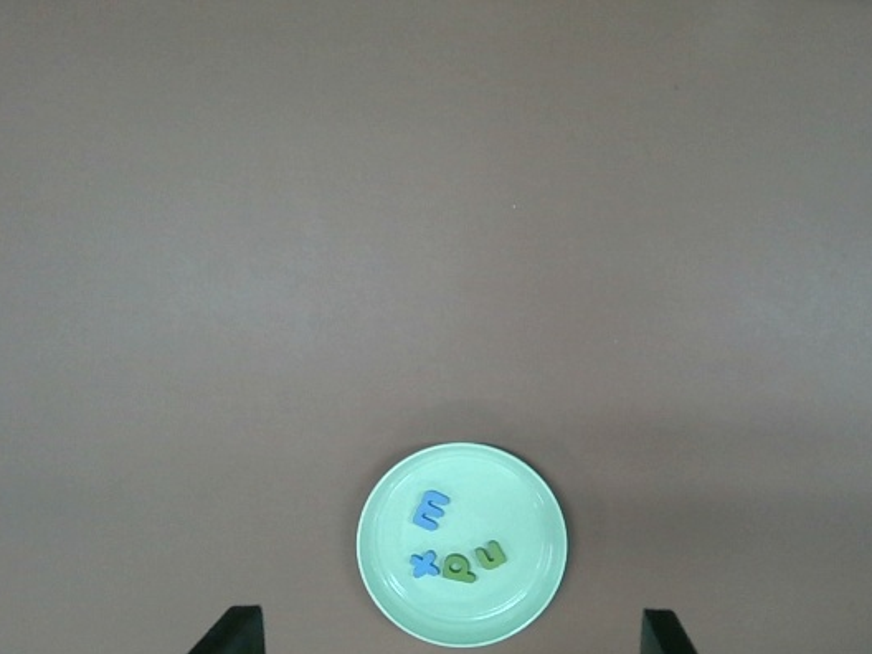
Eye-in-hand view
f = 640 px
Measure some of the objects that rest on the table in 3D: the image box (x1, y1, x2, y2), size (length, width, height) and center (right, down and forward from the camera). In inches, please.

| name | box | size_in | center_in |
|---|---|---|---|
| mint green plate | [357, 443, 566, 647] | [7.7, 7.5, 0.7] | [1.0, 8.3, 23.7] |

